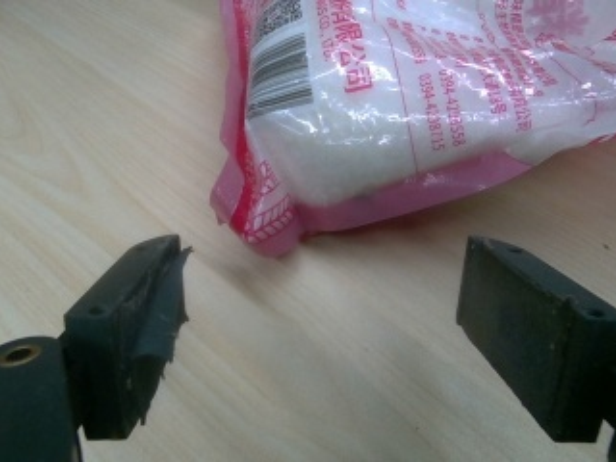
The range from the camera to point (12, 291) is 5.4 inches.
Seen from the camera, point (420, 81) lies at a depth of 4.5 inches.
Looking at point (235, 430) and point (54, 424), the one further back is point (235, 430).
Point (476, 337) sits 3.6 inches from the camera.
The distance separating point (24, 45) and point (12, 291) is roughly 5.7 inches.
